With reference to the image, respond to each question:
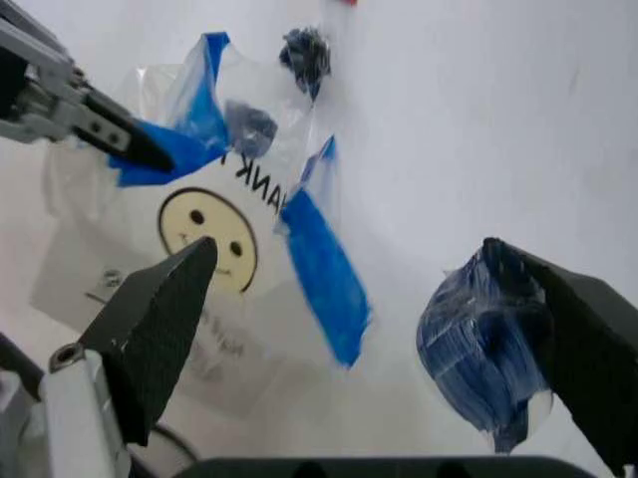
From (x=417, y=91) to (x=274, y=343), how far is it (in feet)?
0.993

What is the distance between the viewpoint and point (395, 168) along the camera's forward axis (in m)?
0.381

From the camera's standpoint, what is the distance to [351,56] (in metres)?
0.384

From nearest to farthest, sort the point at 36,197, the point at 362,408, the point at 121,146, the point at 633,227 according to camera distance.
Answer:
the point at 121,146 → the point at 633,227 → the point at 362,408 → the point at 36,197

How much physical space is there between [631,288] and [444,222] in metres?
0.185

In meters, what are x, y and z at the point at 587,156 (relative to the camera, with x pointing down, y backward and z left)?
(-0.064, -0.321, -0.274)

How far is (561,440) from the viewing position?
0.358 metres

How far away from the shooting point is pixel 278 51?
0.410 metres

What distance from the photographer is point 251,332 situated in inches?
18.13

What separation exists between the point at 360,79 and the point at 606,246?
0.290 meters

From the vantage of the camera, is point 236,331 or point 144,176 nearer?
point 144,176

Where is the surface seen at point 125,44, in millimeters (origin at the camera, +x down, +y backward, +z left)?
(-225, -487, 289)

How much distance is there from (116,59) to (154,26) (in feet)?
0.265

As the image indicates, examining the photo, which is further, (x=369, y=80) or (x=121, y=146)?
(x=369, y=80)

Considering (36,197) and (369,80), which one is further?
(36,197)

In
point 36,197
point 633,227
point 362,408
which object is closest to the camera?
point 633,227

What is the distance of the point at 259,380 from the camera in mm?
464

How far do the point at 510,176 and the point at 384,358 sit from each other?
21.3 centimetres

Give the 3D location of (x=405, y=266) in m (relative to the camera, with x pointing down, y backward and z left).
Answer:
(0.022, -0.387, -0.108)

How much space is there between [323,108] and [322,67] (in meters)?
0.041

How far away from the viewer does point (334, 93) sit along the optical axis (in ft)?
1.297

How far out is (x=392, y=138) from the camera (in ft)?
1.241

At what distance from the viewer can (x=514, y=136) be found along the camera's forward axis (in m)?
0.339
